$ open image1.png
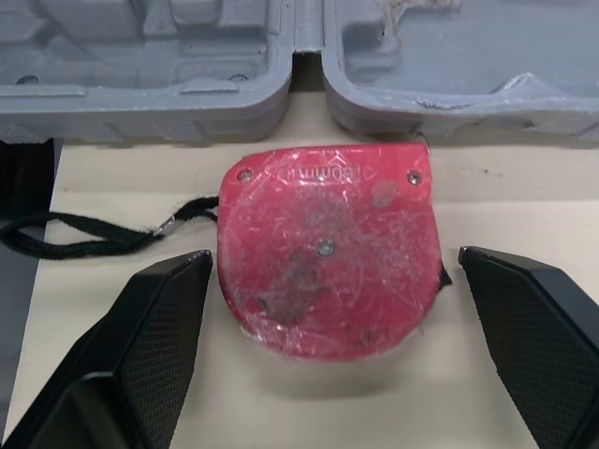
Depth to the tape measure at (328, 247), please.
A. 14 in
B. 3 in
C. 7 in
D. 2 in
B
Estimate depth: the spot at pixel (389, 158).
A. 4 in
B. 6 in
A
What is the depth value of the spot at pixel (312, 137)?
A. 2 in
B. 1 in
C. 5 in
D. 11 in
C
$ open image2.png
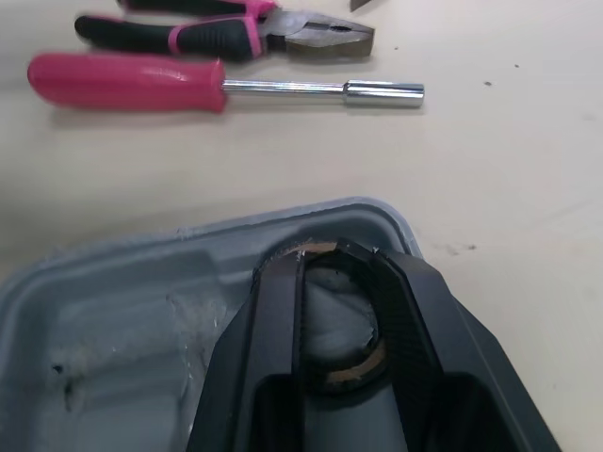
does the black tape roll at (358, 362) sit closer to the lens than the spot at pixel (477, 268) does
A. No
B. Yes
B
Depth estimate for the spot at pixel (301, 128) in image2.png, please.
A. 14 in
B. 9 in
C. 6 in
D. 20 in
C
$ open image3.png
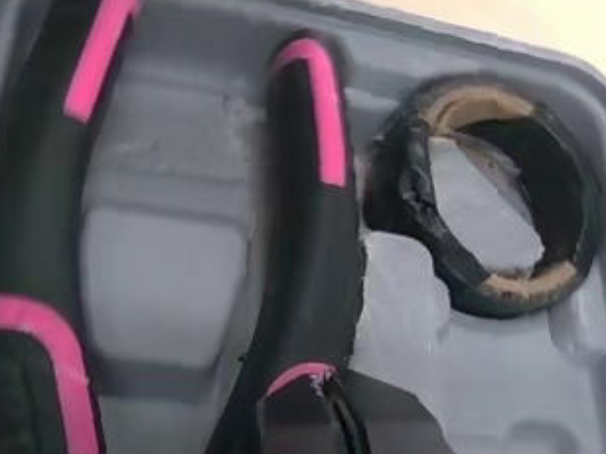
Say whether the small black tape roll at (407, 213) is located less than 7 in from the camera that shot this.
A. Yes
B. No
A
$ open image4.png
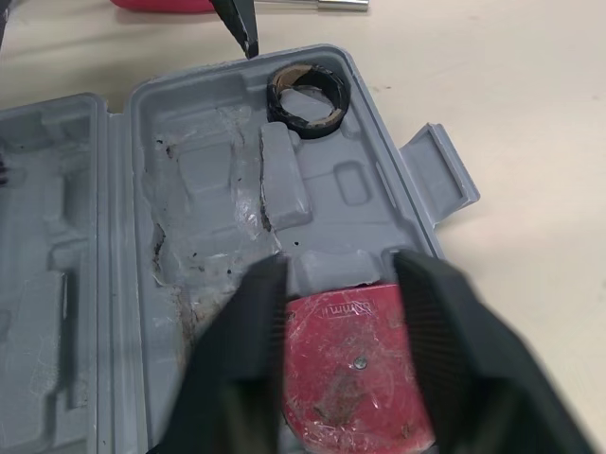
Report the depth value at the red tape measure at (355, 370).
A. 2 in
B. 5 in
B
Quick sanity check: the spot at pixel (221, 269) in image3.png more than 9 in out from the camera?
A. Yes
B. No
B
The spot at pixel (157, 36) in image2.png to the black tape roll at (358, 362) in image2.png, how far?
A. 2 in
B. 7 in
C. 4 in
B
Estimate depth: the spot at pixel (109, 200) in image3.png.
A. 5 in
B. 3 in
A
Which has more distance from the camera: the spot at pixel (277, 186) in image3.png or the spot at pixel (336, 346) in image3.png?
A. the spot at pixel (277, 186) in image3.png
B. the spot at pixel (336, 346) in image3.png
A
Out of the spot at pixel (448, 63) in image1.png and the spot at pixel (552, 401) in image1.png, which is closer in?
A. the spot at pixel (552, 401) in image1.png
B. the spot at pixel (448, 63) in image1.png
A
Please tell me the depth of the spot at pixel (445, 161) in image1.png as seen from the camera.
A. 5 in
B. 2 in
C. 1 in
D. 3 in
A
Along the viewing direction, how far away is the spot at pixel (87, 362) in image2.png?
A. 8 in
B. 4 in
B
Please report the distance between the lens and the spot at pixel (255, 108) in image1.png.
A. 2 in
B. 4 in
B
